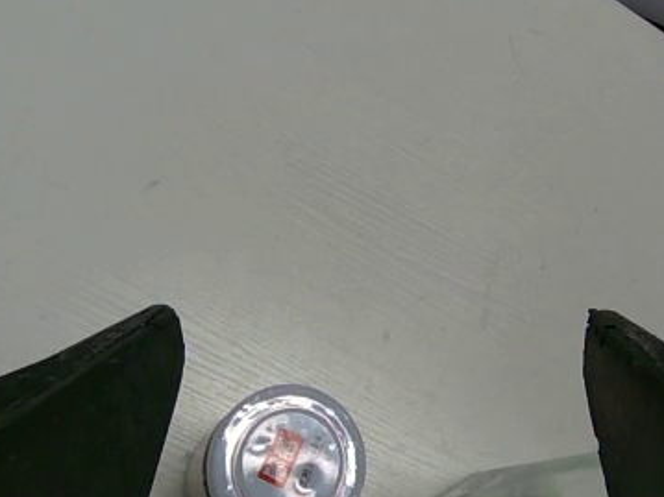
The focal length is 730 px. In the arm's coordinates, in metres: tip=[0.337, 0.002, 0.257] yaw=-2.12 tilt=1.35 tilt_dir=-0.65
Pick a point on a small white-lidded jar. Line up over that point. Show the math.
Small white-lidded jar: pixel (278, 473)
Where the gripper would land: (238, 440)
Gap right in the image ≈ 0.016 m
Gap up in the image ≈ -0.011 m
Image right, in the arm's axes = (cos(yaw), sin(yaw)) = (cos(-2.12), sin(-2.12)) = (-0.522, -0.853)
Image up, in the arm's axes = (-sin(yaw), cos(yaw)) = (0.853, -0.522)
Move = gap right × image right + gap up × image up = 0.016 × (-0.522, -0.853) + (-0.011) × (0.853, -0.522) = (-0.018, -0.008) m
Target = tip + move = (0.337, 0.002) + (-0.018, -0.008) = (0.319, -0.006) m
Length of the move = √((-0.018)² + (-0.008)²) = 0.01970 m
Lined up already (within 0.02 m)? 0.01970 < 0.02, so yes
